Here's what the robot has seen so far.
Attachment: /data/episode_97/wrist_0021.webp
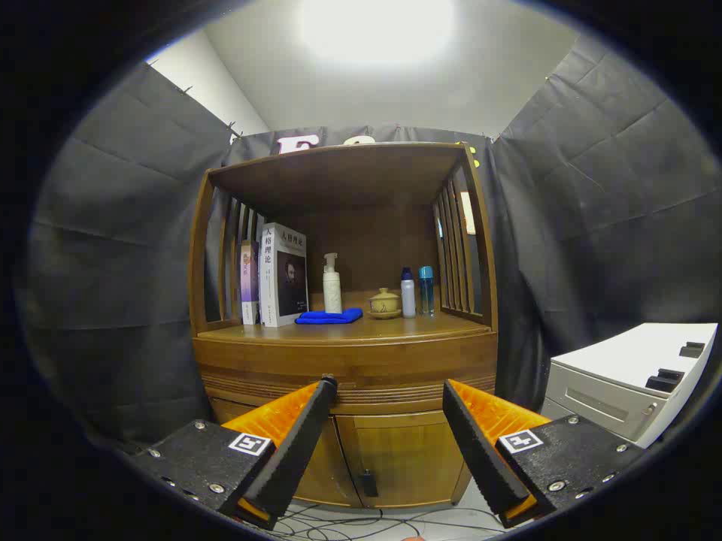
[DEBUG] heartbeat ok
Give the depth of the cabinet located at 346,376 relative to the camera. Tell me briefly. Estimated at 34.6 centimeters.
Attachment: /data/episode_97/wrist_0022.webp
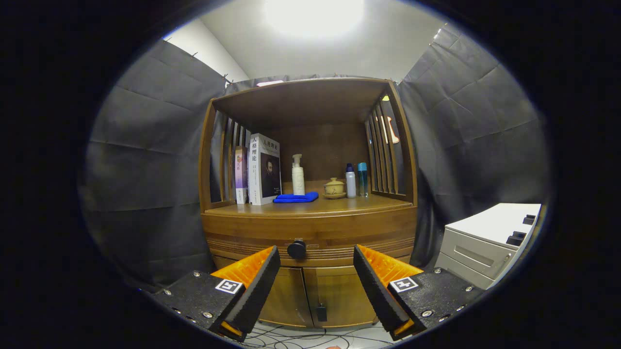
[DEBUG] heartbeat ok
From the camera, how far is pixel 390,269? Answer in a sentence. It's about 8.7 centimeters away.
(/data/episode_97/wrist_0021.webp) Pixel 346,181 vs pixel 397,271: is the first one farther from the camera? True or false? false
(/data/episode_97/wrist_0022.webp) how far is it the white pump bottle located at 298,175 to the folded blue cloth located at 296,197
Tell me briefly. About 10.3 centimeters apart.
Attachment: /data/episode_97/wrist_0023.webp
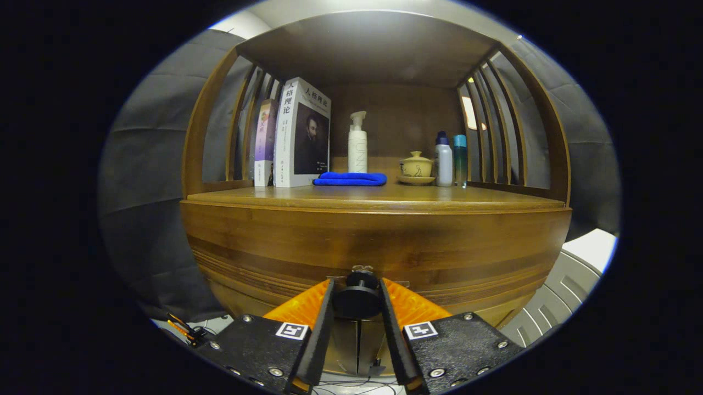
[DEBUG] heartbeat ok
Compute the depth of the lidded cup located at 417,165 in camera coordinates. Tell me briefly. Roughly 35.8 centimeters from the viewpoint.
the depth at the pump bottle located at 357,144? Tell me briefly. Maybe 38.9 centimeters.
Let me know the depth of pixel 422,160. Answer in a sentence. I'd estimate 35.0 centimeters.
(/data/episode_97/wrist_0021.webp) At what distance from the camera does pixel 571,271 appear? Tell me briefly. Around 80.5 centimeters.
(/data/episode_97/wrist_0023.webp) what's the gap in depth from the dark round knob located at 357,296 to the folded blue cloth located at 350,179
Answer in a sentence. Depth difference is 24.5 centimeters.
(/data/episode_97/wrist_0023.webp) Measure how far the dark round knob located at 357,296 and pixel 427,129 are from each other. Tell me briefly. About 52.5 centimeters.
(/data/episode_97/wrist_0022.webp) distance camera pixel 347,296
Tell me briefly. Around 30.7 centimeters.
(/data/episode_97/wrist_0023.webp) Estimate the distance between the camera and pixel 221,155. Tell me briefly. Somewhere near 69.0 centimeters.
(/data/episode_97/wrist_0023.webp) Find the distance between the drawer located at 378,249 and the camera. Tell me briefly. Estimated at 14.2 centimeters.
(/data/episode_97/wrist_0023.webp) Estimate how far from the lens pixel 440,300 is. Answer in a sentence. It's roughly 14.1 centimeters from the lens.
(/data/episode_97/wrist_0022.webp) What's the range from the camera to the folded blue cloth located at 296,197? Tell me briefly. Somewhere near 54.4 centimeters.
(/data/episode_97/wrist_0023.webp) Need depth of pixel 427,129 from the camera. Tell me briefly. 46.2 centimeters from the camera.
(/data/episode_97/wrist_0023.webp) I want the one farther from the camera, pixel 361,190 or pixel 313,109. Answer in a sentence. Pixel 313,109, it's more distant.
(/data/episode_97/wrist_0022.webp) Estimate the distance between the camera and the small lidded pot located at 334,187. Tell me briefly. Estimated at 56.3 centimeters.
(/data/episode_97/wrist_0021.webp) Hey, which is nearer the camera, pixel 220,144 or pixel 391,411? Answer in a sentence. Pixel 391,411 is closer to the camera.
